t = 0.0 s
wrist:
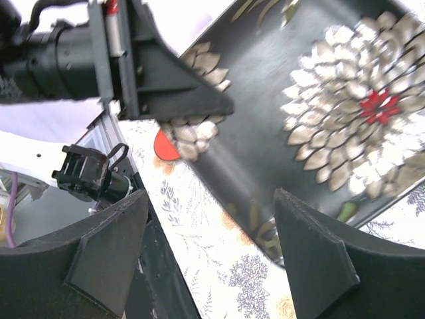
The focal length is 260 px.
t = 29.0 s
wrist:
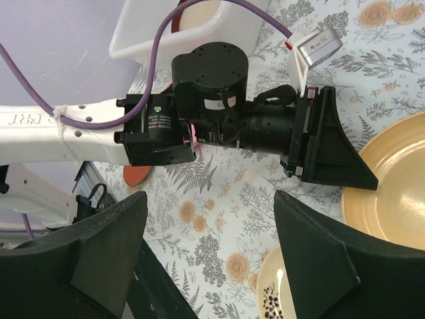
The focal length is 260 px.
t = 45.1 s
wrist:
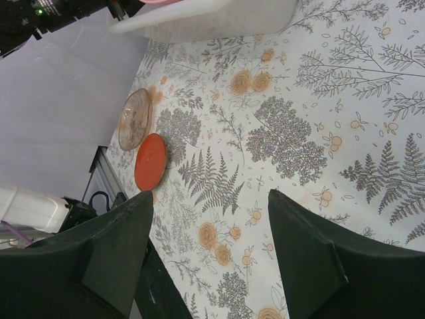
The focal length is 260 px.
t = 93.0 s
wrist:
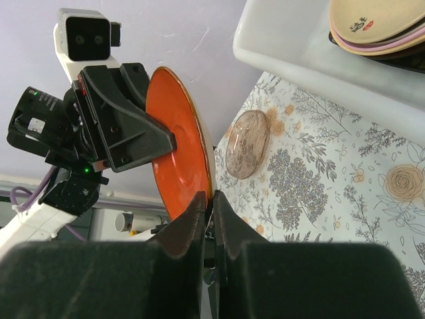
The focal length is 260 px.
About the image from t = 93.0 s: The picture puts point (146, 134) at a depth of 21.3 centimetres.
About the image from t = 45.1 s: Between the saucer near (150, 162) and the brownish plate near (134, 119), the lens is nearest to the saucer.
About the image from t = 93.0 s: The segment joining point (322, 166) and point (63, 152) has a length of 34.0 centimetres.
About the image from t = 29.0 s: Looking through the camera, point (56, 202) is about 47.2 centimetres away.
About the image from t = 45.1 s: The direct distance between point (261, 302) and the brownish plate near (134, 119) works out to 49.3 centimetres.
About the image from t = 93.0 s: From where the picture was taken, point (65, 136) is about 29.9 centimetres away.
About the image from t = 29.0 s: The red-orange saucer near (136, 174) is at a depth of 61.7 centimetres.
